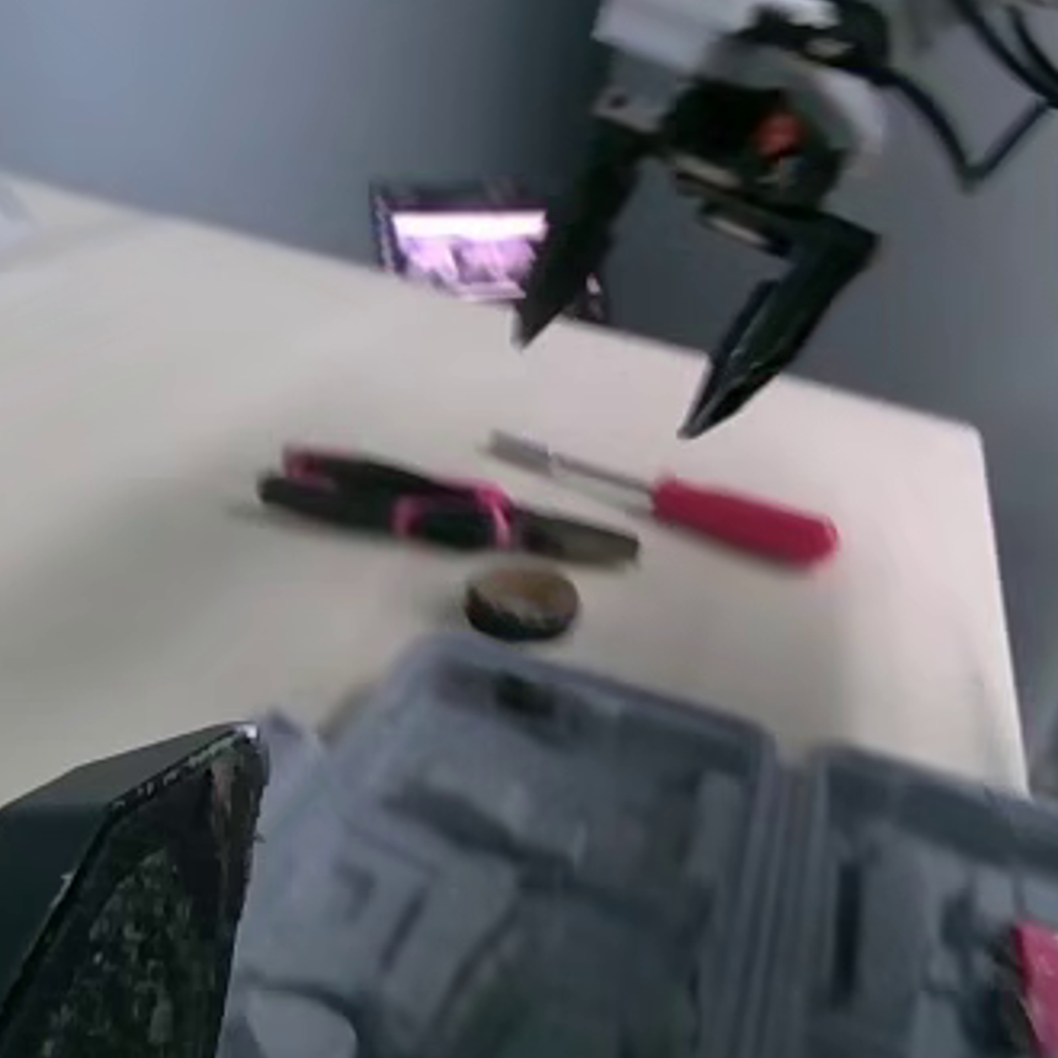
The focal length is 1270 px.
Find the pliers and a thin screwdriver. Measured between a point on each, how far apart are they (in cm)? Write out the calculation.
Pliers: at (322, 485), depth ≈ 50.0 cm
Thin screwdriver: at (777, 533), depth ≈ 54.3 cm
Difference across the image ≈ 18.7 cm
Depth difference = 54.3 − 50.0 = 4.3 cm
Distance = √(difference across the image² + depth difference²) = √(18.7² + 4.3²) = 19.2 cm
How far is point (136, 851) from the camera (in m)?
0.07
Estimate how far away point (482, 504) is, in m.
0.51
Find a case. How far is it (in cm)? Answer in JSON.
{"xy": [591, 976], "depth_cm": 28.9}
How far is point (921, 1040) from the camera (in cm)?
28.9
